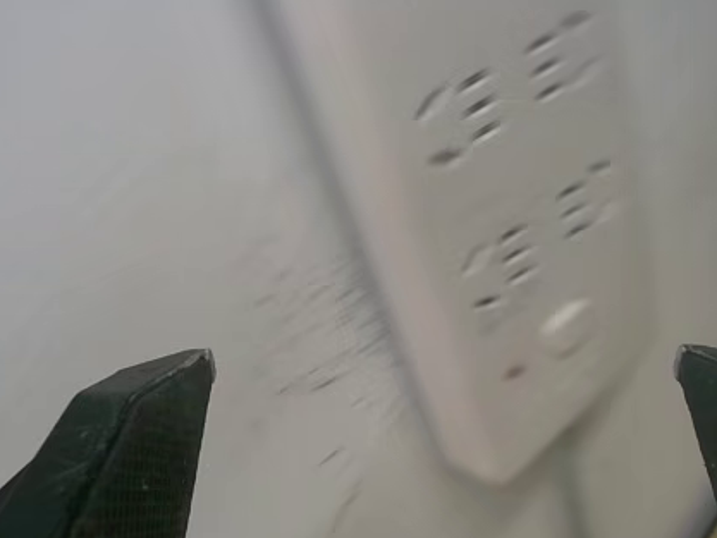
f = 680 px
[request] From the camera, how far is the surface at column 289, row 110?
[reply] It's roughly 146 millimetres from the lens.
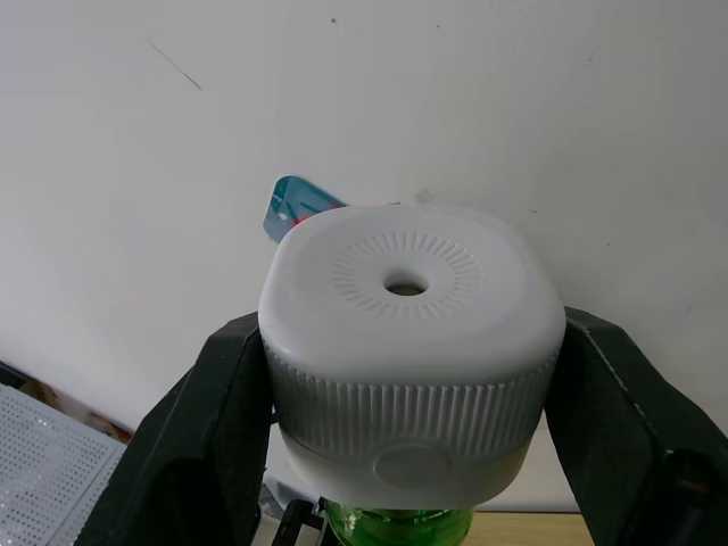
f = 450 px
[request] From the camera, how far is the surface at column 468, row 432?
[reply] It's roughly 74 millimetres from the lens.
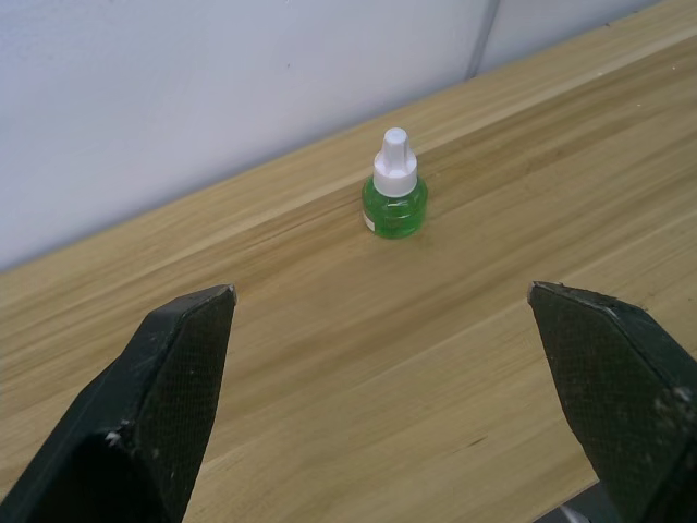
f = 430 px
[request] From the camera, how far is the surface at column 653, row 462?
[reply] It's roughly 63 millimetres from the lens.
